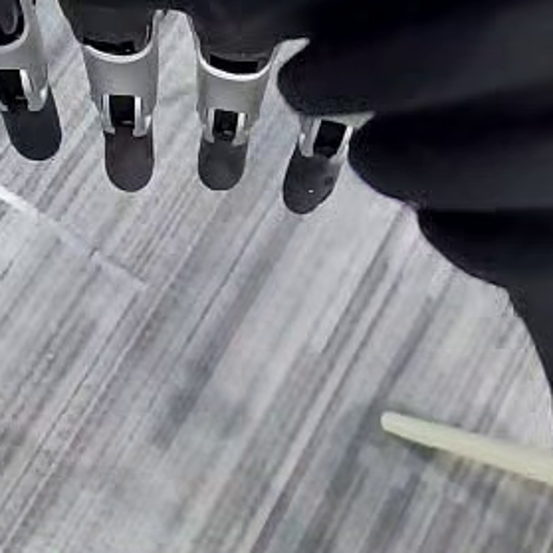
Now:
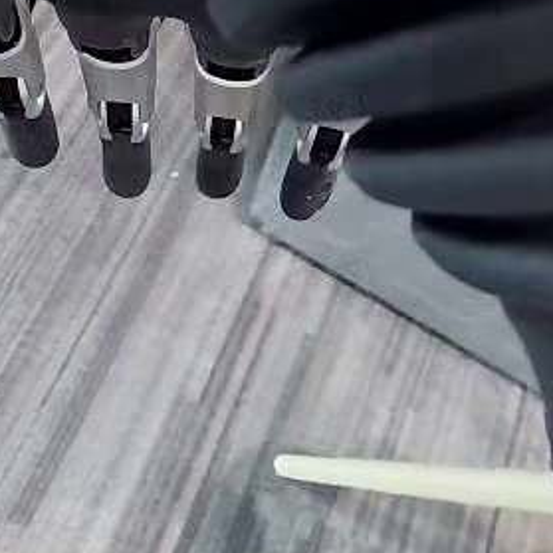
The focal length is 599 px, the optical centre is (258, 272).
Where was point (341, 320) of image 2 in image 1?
[463, 288]
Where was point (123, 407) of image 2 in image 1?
[255, 354]
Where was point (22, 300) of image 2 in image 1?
[175, 244]
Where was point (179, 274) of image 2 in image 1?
[313, 234]
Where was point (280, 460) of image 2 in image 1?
[385, 417]
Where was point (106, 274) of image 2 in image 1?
[248, 229]
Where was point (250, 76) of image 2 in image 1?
on the gripper
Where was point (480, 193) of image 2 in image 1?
on the gripper
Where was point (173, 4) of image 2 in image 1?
on the gripper
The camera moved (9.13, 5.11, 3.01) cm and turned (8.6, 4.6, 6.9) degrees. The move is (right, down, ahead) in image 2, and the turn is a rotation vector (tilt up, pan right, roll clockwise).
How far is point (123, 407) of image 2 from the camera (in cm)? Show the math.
In image 1: (255, 354)
Lens distortion: small
With the camera's turn undone = (255, 354) rotated by (-8.6, -4.6, -6.9) degrees = (222, 451)
Shift in x = 222 − 123 = 99 px
Pixels from centre = 222 − 258 = -36 px
Depth = (focal length × move right − pixels from centre × move ahead) ÷ shift = (599 × 9.13 − (-36) × 3.01) ÷ 99 = (5468.87 − (-108.36)) ÷ 99 = 5577.23 ÷ 99 = 56.3 cm
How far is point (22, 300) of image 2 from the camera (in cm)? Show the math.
In image 1: (175, 244)
Lens distortion: small
With the camera's turn undone = (175, 244) rotated by (-8.6, -4.6, -6.9) degrees = (127, 348)
Shift in x = 127 − 22 = 105 px
Pixels from centre = 127 − 258 = -131 px
Depth = (focal length × move right − pixels from centre × move ahead) ÷ shift = (599 × 9.13 − (-131) × 3.01) ÷ 105 = (5468.87 − (-394.31)) ÷ 105 = 5863.18 ÷ 105 = 55.8 cm
